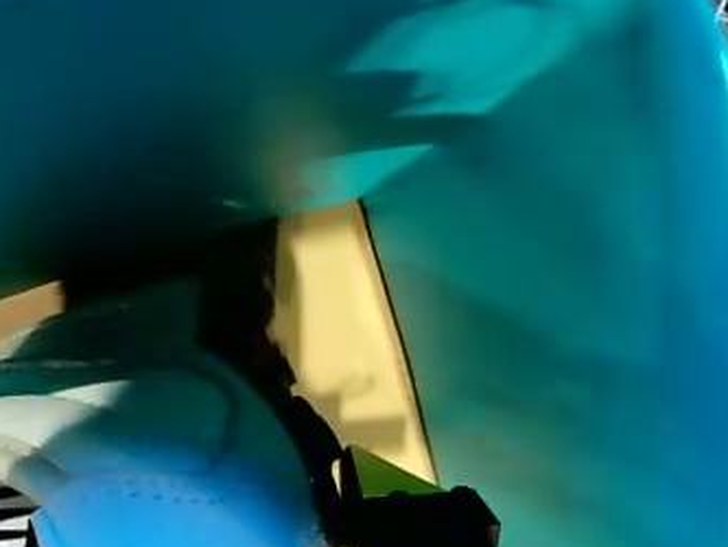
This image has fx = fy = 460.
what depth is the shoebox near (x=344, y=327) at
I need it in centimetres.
~16.3 centimetres
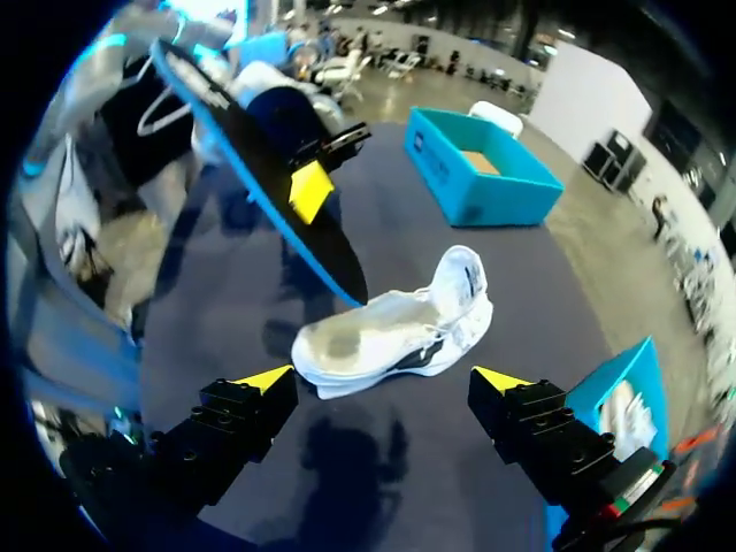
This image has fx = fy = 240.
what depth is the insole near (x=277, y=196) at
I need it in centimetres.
~11.1 centimetres
